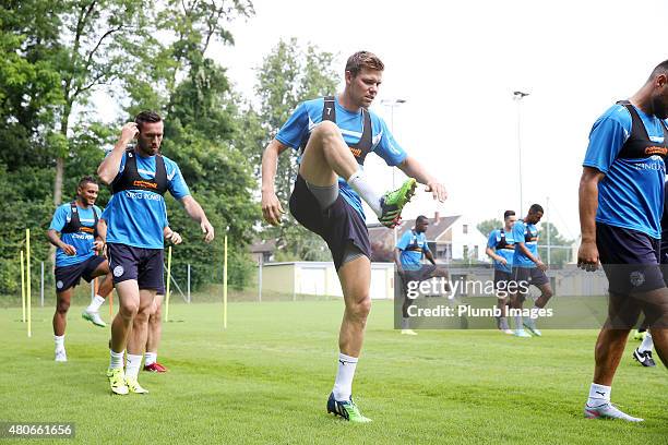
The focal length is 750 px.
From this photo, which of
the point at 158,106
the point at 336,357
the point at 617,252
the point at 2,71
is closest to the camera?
the point at 617,252

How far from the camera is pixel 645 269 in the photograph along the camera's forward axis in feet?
15.5

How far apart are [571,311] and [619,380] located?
11741 mm

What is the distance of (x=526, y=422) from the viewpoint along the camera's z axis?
4.95 metres

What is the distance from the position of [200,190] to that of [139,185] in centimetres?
3380

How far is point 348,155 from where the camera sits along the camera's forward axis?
460 cm

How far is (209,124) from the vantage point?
41.3 metres

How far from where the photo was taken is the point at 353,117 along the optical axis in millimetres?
5273

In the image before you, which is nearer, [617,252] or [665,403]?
[617,252]

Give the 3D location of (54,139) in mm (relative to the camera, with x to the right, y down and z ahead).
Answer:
(-12469, -3719, 33219)

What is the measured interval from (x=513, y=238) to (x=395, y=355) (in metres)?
5.59

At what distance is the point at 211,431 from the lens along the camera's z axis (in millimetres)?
4645

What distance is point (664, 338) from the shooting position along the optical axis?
15.4ft

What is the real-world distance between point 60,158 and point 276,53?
28.5m

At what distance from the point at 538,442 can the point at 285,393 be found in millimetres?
2510

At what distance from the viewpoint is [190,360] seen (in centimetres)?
923

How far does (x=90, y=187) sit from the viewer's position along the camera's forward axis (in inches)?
385

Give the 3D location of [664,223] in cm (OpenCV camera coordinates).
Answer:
(385, 1, 870)

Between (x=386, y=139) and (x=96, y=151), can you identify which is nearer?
(x=386, y=139)

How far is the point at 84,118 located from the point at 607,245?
3372cm

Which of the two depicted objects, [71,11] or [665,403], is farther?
[71,11]

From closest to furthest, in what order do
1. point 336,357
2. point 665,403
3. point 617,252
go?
1. point 617,252
2. point 665,403
3. point 336,357

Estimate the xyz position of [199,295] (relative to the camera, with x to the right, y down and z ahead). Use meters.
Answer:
(-6.65, 3.58, 36.78)
